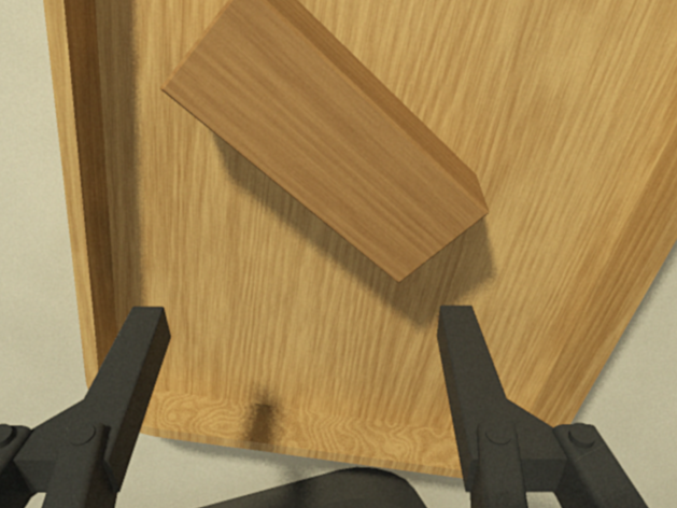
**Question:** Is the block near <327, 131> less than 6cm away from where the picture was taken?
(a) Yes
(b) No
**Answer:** (b) No

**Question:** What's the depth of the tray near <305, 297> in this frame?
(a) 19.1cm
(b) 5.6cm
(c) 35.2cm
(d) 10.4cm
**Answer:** (a) 19.1cm

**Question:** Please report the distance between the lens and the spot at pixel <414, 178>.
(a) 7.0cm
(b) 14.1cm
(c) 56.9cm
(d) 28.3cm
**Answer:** (b) 14.1cm

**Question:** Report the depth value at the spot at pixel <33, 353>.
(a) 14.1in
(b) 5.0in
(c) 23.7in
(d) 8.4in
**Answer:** (d) 8.4in

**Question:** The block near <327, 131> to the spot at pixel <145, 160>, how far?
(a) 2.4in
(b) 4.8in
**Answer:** (a) 2.4in

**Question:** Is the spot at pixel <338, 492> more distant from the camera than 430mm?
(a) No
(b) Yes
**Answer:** (a) No

